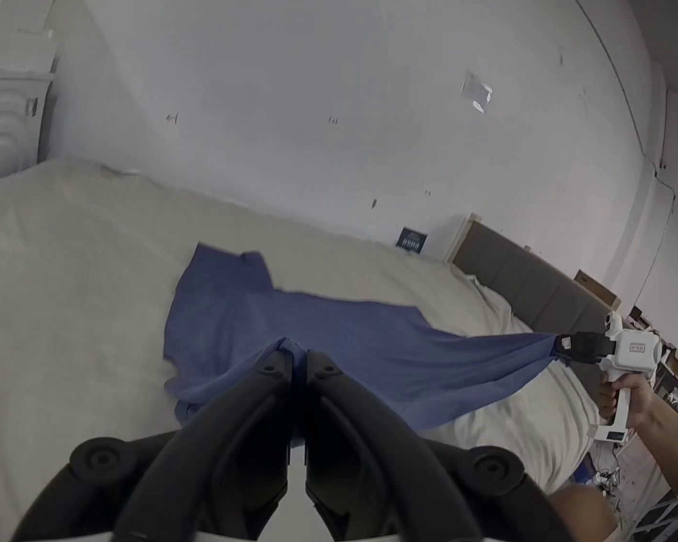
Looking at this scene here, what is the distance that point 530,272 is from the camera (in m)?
1.025

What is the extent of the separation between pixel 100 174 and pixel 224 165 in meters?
0.500

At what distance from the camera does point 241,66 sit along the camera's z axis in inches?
31.50

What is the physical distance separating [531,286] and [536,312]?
0.385ft

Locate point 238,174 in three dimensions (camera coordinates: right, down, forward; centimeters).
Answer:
(-40.8, -39.4, 101.9)

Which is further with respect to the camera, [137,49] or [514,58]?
[514,58]

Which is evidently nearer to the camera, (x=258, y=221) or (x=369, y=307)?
(x=369, y=307)

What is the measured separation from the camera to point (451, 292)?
106.4 centimetres

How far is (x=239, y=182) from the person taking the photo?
103.6cm

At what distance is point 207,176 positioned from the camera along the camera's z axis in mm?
979

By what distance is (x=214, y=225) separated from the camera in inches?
28.60

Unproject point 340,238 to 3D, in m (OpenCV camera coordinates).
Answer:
(0.007, -0.133, 1.109)

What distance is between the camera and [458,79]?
1070 mm

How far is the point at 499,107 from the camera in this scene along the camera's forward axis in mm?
1207

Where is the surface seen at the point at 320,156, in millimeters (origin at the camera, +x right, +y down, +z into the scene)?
(-70, -486, 1084)

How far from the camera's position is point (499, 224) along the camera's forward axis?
1616 millimetres

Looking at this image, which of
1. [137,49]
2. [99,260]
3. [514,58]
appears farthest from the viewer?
[514,58]

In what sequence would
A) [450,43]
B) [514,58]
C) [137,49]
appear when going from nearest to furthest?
[137,49], [450,43], [514,58]

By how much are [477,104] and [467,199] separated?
0.539 m

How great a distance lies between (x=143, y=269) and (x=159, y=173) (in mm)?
721

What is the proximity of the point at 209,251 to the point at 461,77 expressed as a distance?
1409mm

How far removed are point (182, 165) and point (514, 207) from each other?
1960 millimetres

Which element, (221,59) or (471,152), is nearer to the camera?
(221,59)
